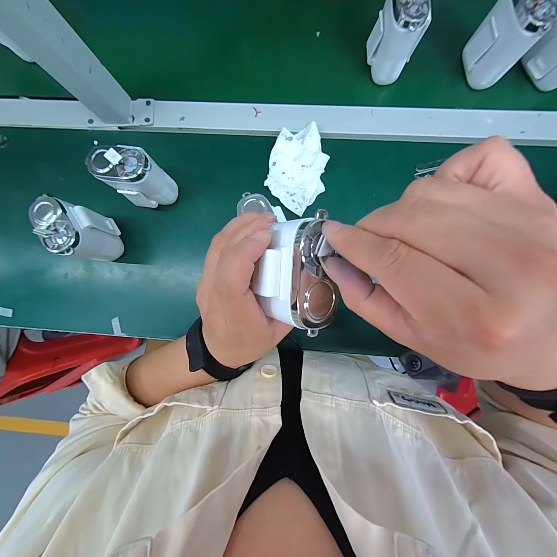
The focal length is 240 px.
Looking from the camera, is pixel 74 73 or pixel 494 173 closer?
pixel 494 173

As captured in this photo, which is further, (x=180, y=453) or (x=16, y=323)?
(x=16, y=323)

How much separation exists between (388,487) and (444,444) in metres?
0.083

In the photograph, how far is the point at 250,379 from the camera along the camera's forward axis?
8.40 inches

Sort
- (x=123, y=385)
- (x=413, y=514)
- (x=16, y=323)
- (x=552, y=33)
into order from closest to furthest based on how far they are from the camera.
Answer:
(x=413, y=514)
(x=123, y=385)
(x=552, y=33)
(x=16, y=323)

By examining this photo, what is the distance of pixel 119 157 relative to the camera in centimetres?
25.5

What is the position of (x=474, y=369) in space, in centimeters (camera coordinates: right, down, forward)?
(8.6, 4.0, 10.5)

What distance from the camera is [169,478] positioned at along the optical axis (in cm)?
16.1

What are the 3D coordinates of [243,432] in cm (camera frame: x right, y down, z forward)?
(-2.7, 11.7, 18.2)

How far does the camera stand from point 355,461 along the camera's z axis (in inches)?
6.47

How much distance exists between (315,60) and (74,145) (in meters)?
0.378

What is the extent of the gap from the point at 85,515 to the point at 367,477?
18.2 centimetres

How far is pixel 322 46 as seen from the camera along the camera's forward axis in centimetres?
34.9

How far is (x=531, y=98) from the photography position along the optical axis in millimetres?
340

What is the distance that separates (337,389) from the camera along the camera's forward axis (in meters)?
0.203

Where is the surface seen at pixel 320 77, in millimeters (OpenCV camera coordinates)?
(66, -311, 370)

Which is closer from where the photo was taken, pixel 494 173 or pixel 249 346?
pixel 494 173

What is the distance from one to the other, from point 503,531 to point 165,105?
53.4 centimetres

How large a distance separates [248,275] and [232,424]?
125mm

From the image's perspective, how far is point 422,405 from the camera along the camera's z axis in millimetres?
191

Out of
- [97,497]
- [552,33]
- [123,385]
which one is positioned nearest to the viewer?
[97,497]

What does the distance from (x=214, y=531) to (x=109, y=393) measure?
170 mm

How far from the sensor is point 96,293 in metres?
0.347
